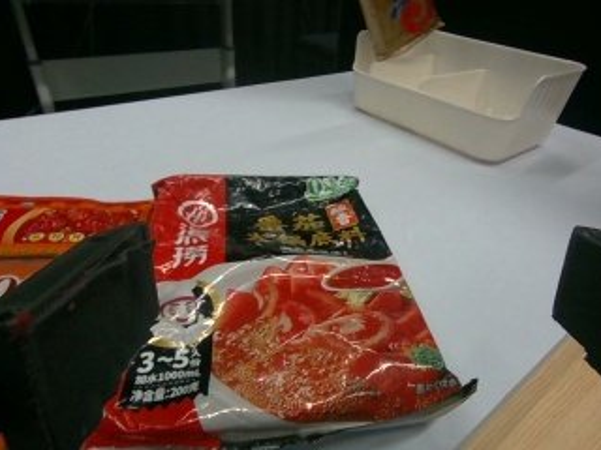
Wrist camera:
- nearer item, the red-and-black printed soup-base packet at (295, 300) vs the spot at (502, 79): the red-and-black printed soup-base packet at (295, 300)
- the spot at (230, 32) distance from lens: 1.786 m
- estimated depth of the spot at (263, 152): 0.410 m
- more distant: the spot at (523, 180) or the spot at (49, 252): the spot at (523, 180)
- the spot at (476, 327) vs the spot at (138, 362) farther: the spot at (476, 327)
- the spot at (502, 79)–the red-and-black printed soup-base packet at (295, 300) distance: 0.441 m
